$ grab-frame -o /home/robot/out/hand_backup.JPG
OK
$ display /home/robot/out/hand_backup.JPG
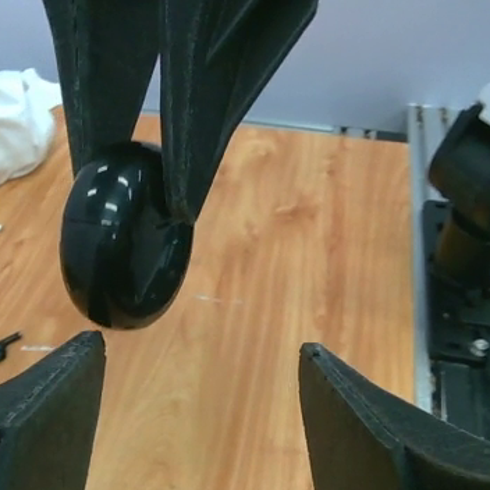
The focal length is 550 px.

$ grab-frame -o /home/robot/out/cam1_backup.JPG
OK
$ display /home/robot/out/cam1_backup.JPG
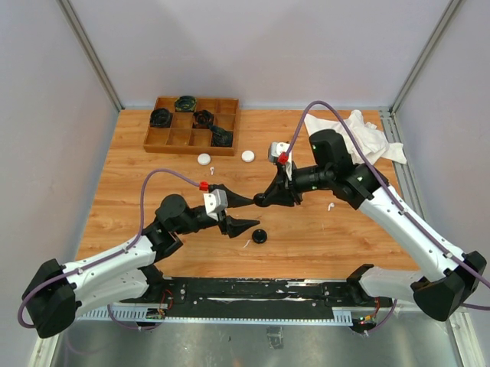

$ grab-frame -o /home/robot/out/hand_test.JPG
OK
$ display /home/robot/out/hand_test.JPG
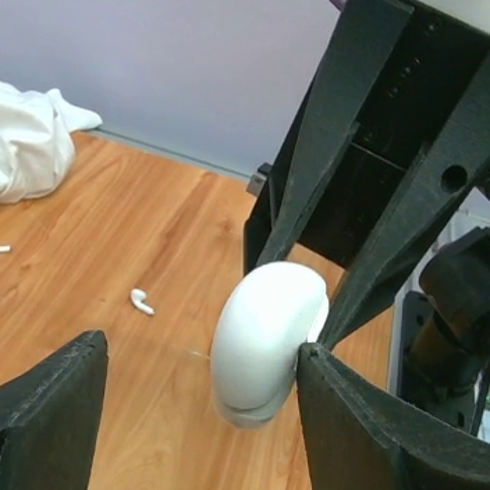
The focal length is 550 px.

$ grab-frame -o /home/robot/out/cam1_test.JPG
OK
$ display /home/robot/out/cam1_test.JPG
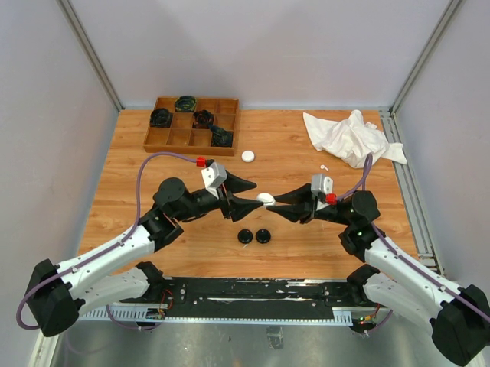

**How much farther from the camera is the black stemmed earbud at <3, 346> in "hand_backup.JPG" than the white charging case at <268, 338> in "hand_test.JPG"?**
0.292 meters

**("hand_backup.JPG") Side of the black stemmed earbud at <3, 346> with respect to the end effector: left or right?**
left

